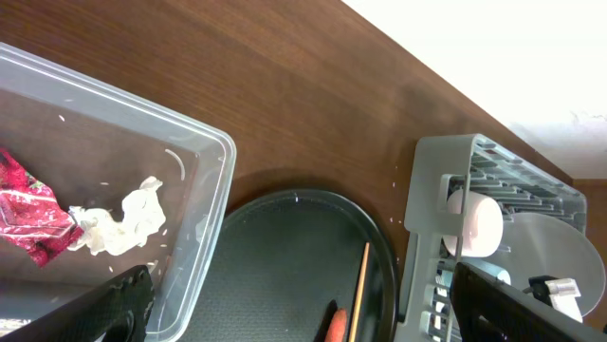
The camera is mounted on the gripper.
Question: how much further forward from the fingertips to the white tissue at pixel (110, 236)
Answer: That'd be 0.163m.

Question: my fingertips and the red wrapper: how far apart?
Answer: The fingertips are 0.291m from the red wrapper.

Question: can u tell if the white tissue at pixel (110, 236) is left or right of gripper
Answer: Looks like left.

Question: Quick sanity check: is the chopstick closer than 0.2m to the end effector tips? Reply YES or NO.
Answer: NO

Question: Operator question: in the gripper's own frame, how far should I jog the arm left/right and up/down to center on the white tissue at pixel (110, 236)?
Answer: It's 0.184m to the left and 0.111m down.

